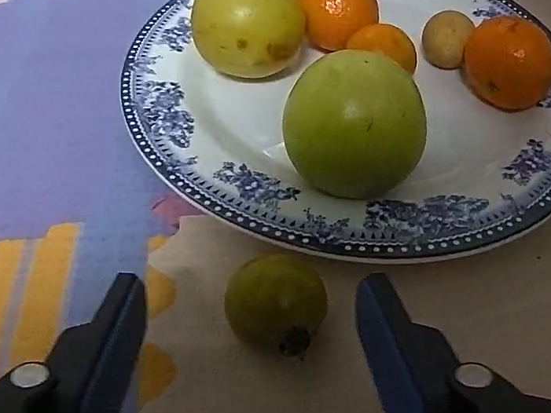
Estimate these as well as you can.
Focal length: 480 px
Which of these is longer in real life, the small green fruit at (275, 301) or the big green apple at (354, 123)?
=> the big green apple
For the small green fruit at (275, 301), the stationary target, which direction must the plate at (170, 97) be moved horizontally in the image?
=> right
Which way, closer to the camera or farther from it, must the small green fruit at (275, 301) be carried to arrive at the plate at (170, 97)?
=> farther
